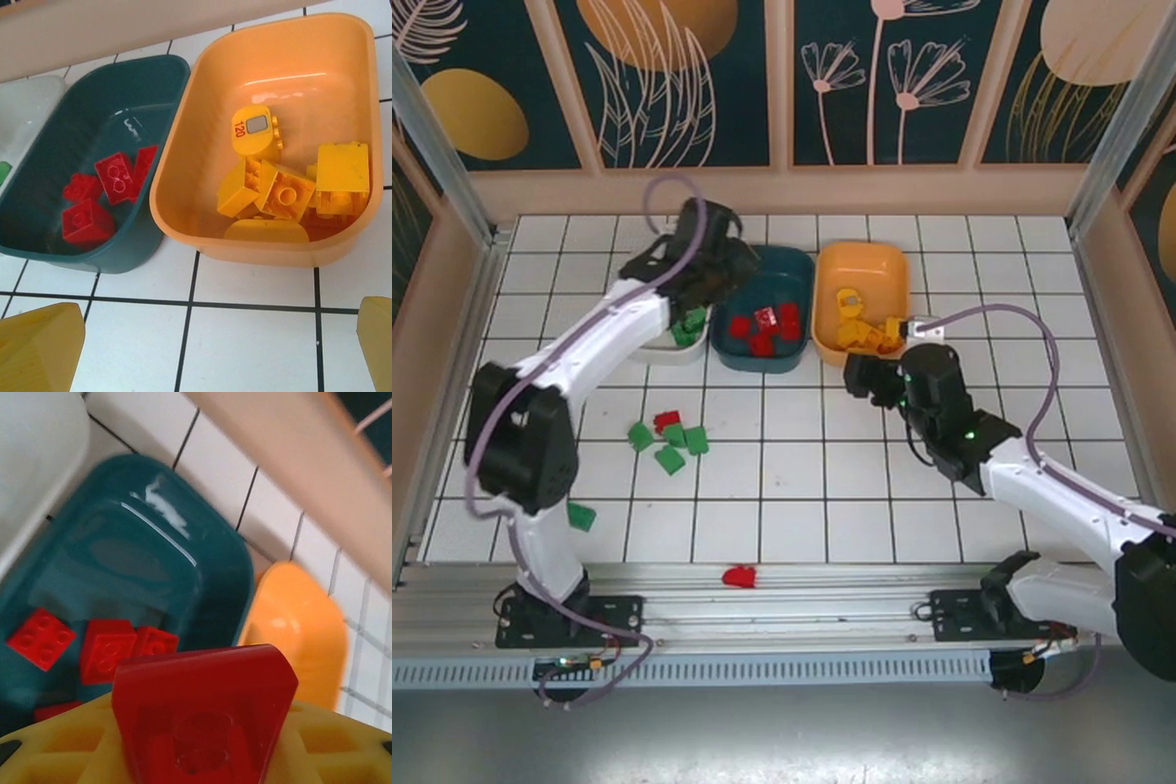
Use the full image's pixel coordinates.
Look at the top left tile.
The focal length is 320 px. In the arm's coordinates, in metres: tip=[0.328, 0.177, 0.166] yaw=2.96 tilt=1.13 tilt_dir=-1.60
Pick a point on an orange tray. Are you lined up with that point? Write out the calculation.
Orange tray: at (278, 57)
Where the gripper would land if lowered vertically: (292, 383)
Error right in the image: about 0.039 m (as if seen from straight overhead; perspective puts the point's pixel left of the landing spot)
Error up in the image: about 0.299 m
Image right, in the arm's axes = (cos(yaw), sin(yaw)) = (cos(2.96), sin(2.96)) = (-0.984, 0.181)
Image up, in the arm's axes = (-sin(yaw), cos(yaw)) = (-0.181, -0.984)
Move = error right * image right + error up * image up = 0.039 * (-0.984, 0.181) + 0.299 * (-0.181, -0.984) = (-0.092, -0.287) m
Goal = tip + move = (0.328, 0.177) + (-0.092, -0.287) = (0.236, -0.110) m
Distance to move = sqrt((-0.092)^2 + (-0.287)^2) = 0.301 m
Lined up (within 0.02 m)? 0.301 >= 0.02, so no
